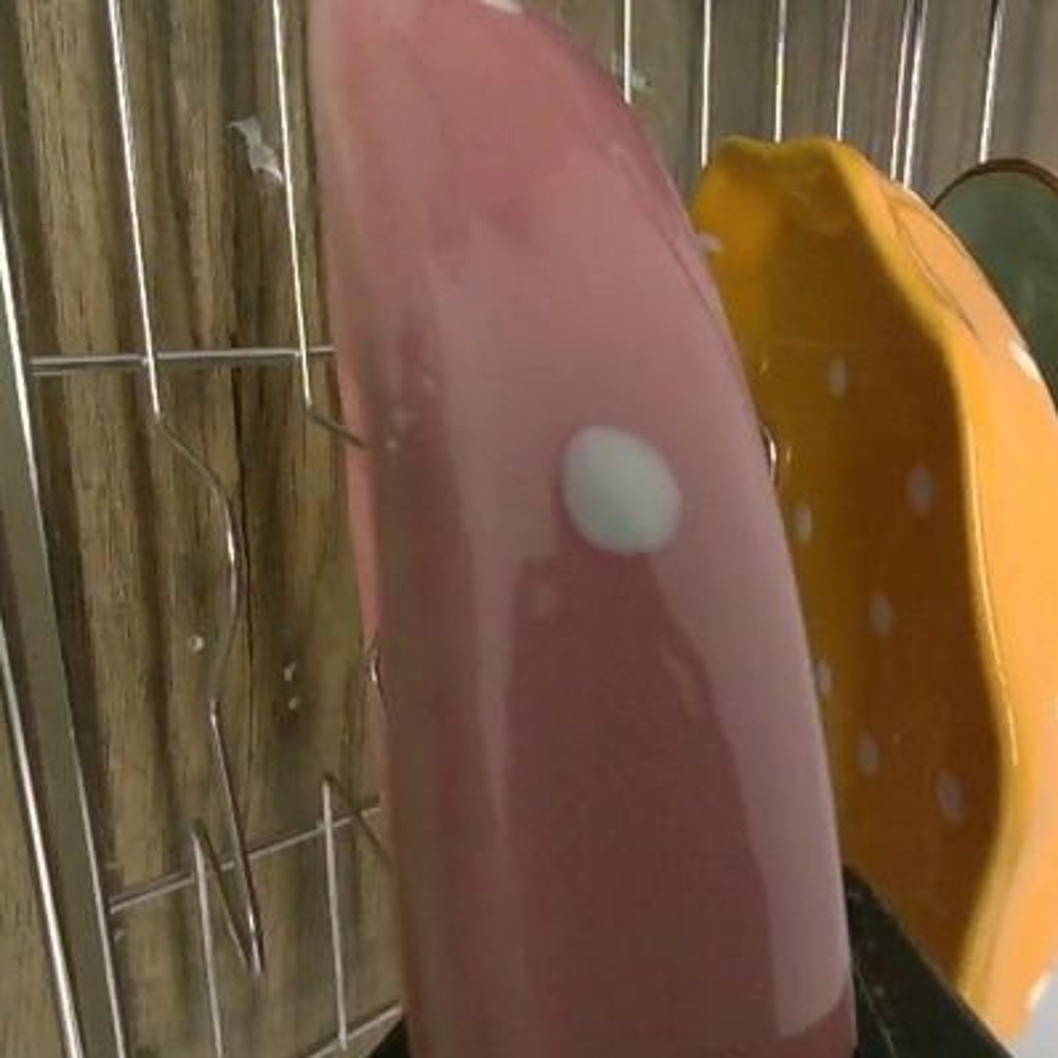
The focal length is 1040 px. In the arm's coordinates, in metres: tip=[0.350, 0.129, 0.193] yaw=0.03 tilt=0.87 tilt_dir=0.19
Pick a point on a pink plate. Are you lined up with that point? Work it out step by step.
Pink plate: pixel (572, 711)
Going straight down, the gripper lands at: (23, 551)
Error right in the picture: about -0.025 m (measured parallel to the ground, though from here the point appears right of the landing spot)
Error up in the picture: about 0.036 m (measured parallel to the ground, though from here the point appears below the landing spot)
Picture right, in the arm's axes = (cos(yaw), sin(yaw)) = (cos(0.03), sin(0.03)) = (1.000, 0.030)
Picture up, in the arm's axes = (-sin(yaw), cos(yaw)) = (-0.030, 1.000)
Move = error right * picture right + error up * picture up = -0.025 * (1.000, 0.030) + 0.036 * (-0.030, 1.000) = (-0.026, 0.035) m
Goal = tip + move = (0.350, 0.129) + (-0.026, 0.035) = (0.324, 0.164) m
Distance to move = sqrt((-0.026)^2 + 0.035^2) = 0.044 m
Lined up (within 0.02 m)? 0.044 >= 0.02, so no
